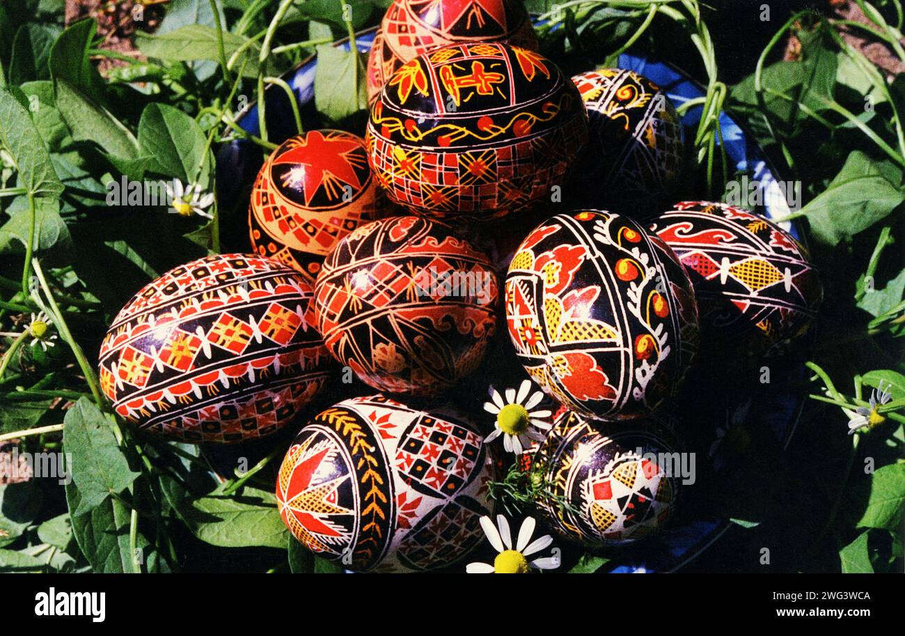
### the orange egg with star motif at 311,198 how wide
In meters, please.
0.040 meters

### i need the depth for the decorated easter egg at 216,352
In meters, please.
0.289 meters

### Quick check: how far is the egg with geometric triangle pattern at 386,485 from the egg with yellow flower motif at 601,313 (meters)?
0.069 meters

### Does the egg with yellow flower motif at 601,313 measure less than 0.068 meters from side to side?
Yes

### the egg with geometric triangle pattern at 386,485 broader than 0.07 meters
No

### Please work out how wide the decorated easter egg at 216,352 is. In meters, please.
0.048 meters

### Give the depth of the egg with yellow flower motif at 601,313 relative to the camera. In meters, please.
0.273 meters

